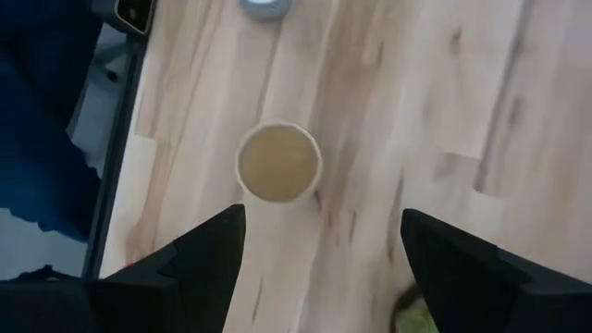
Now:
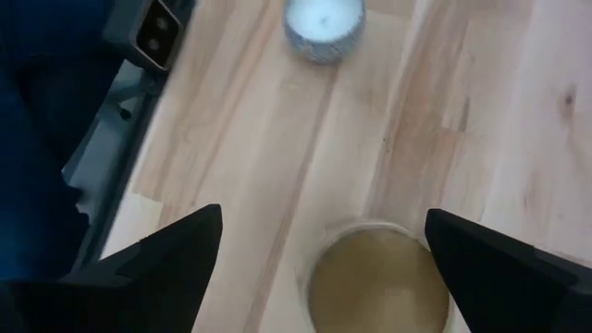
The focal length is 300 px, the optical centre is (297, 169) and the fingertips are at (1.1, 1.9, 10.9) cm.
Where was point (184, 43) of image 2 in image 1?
[157, 9]
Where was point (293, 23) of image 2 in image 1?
out of view
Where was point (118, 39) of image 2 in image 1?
[104, 12]
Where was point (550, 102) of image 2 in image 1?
[443, 39]
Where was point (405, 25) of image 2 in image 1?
out of view
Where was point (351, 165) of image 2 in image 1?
[296, 99]
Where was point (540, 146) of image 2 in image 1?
[435, 73]
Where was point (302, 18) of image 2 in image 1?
out of view
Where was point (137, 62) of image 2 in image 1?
[122, 30]
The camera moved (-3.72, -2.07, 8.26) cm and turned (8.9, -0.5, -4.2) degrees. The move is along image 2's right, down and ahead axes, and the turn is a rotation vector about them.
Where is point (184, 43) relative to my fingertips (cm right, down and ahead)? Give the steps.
Match in image 1: (157, 9)
Lens distortion: small, but the point shifts too little to triangulate reliably
Estimated depth ≈ 26.4 cm
Right of the camera ≈ -10.1 cm
Down from the camera ≈ -11.2 cm
Offset = (right, down, depth) - fingertips = (-10.1, -11.2, 26.4) - (1.1, 1.9, 10.9) = (-11.2, -13.1, 15.5) cm
Between the fingers? no
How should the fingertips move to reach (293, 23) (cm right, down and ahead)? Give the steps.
Match in image 1: out of view, so can't triangulate
Estimated depth ≈ 21.8 cm
Right of the camera = (x - centre x) * depth / focal length = (293 - 297) * 21.8 / 300 = -0.3 cm
Down from the camera = (y - centre y) * depth / focal length = (23 - 169) * 21.8 / 300 = -10.6 cm
Offset = (right, down, depth) - fingertips = (-0.3, -10.6, 21.8) - (1.1, 1.9, 10.9) = (-1.4, -12.5, 10.9) cm
Between the fingers? no
